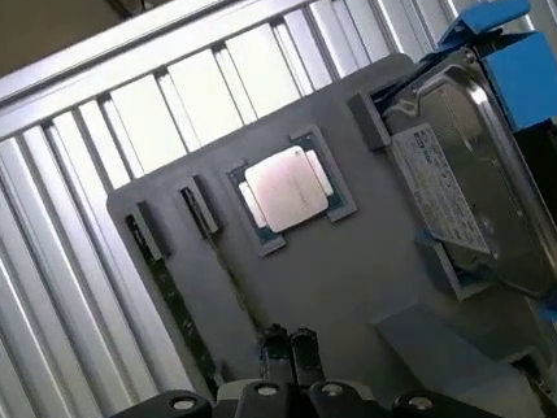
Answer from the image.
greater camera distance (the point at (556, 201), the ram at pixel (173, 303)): The ram at pixel (173, 303).
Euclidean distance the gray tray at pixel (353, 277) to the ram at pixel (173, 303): 0.110 meters.
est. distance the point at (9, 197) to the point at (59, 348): 0.102 meters.
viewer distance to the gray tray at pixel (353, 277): 0.315 meters.
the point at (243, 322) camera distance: 0.312 meters.
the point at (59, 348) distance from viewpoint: 0.318 meters.
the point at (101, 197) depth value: 0.316 meters.
